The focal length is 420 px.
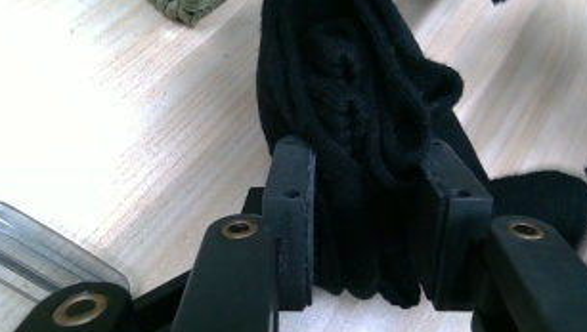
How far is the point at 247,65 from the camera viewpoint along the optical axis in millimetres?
152

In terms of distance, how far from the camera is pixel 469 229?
76mm

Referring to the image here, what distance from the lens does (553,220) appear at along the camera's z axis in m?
0.086

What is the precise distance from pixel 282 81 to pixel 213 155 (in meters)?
0.050

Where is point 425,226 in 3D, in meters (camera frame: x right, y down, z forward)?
(0.027, 0.012, 0.083)

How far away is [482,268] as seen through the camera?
0.242ft

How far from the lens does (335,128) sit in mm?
92

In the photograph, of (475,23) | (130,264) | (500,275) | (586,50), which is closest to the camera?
(500,275)

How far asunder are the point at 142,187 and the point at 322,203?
2.44 inches

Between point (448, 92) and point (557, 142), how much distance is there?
0.135m

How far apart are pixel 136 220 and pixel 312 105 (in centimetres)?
6.6

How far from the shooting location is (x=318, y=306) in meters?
0.134

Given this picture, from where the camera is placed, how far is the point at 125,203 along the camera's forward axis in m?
0.126

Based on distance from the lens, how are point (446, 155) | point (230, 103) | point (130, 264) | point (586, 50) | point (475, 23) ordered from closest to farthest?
point (446, 155)
point (130, 264)
point (230, 103)
point (475, 23)
point (586, 50)

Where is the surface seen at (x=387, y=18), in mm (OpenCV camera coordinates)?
(21, -34, 93)

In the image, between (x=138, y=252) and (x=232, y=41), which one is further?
(x=232, y=41)

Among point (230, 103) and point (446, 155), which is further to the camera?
point (230, 103)

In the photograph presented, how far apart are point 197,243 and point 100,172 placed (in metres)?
0.035

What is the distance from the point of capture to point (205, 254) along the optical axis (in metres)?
0.069

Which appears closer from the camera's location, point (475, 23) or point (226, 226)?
point (226, 226)

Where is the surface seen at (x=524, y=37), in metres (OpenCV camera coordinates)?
(0.121, -0.068, 0.207)

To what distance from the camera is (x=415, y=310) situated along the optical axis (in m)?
0.144
